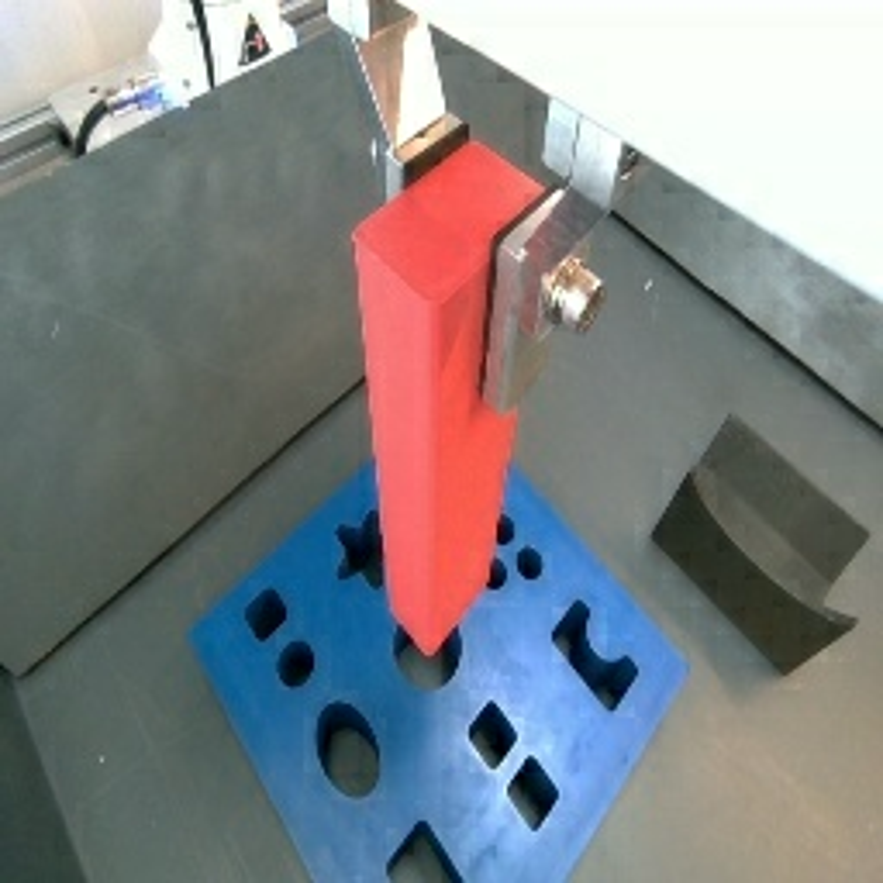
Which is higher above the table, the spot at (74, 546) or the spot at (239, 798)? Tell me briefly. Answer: It's the spot at (74, 546).
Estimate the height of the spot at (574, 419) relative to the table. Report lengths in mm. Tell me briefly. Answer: Its height is 0 millimeters.
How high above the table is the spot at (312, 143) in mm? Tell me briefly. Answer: Its height is 126 millimeters.
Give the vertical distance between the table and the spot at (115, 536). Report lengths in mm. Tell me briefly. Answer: Its height is 29 millimeters.
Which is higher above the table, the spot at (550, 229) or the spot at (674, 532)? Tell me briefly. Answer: The spot at (550, 229) is higher.
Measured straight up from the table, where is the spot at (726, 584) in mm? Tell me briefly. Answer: Its height is 22 millimeters.
